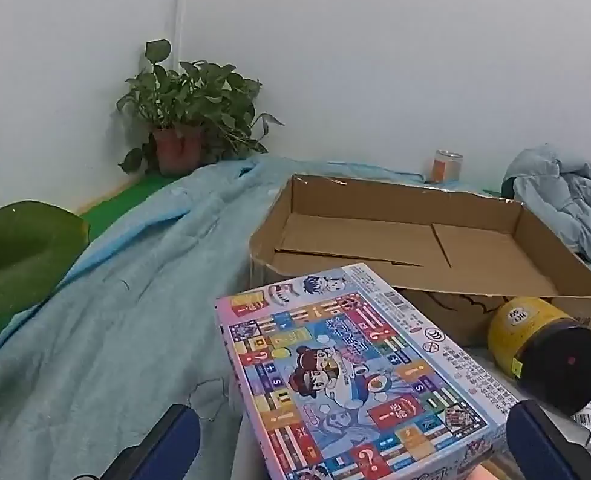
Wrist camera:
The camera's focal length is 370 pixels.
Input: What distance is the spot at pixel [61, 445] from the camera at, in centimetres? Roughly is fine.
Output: Roughly 30 centimetres.
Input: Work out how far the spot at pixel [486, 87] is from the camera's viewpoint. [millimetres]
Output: Roughly 1177 millimetres.
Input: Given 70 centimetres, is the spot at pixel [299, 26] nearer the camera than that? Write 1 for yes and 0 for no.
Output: 0
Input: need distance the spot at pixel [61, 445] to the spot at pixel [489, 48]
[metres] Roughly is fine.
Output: Roughly 1.58 metres.
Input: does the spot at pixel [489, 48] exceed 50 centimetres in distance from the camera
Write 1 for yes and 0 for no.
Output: 1
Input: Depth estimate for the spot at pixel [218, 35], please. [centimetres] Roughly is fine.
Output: Roughly 126 centimetres.
